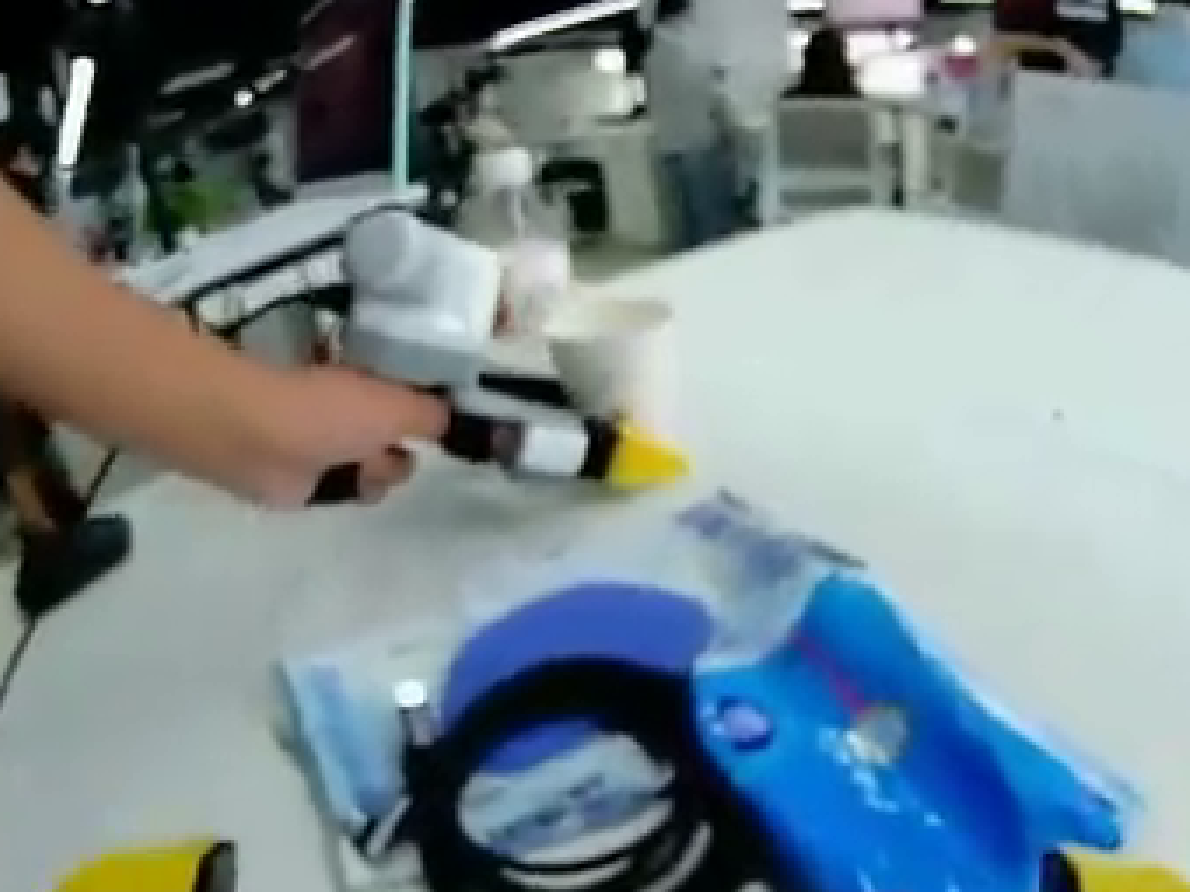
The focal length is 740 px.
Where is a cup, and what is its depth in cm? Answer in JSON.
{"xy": [610, 344], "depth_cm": 36.8}
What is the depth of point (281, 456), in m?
0.28
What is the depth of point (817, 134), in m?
2.52
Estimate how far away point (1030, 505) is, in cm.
33.3
